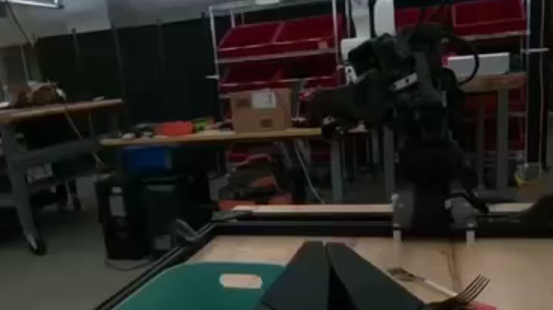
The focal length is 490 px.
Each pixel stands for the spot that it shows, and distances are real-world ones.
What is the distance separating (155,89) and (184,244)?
13.195ft

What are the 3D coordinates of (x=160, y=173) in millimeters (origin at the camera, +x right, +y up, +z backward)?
(-782, -131, -3309)

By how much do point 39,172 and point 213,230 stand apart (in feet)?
11.779

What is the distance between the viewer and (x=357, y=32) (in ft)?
7.963

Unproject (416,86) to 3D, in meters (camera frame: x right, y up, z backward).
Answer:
(0.169, 0.082, -0.589)

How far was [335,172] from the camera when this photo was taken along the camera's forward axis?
313.2 centimetres

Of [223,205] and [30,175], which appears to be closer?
[223,205]

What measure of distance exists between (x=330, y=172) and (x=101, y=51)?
2770 millimetres

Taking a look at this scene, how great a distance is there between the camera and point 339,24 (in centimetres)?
374.8

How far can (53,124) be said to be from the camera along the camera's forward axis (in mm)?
4114

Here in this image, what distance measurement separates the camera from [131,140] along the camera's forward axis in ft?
10.923

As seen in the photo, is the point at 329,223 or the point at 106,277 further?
the point at 106,277

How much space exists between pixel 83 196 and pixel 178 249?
4.479 m

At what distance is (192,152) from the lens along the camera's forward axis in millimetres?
3320

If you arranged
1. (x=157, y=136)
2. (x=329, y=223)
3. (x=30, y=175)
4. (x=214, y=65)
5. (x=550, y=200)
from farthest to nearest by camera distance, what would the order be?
(x=214, y=65)
(x=30, y=175)
(x=157, y=136)
(x=329, y=223)
(x=550, y=200)

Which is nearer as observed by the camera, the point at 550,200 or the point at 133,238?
the point at 550,200

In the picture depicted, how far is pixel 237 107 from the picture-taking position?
2.949m

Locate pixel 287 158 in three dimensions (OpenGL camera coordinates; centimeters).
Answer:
(6.8, -2.8, -315.7)

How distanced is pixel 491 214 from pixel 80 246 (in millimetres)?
3440

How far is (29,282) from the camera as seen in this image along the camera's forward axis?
3.024 m

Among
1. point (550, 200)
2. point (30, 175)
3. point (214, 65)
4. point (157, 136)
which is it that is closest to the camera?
point (550, 200)

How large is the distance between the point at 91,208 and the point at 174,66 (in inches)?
60.25

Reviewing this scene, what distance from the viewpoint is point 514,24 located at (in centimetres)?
370.0
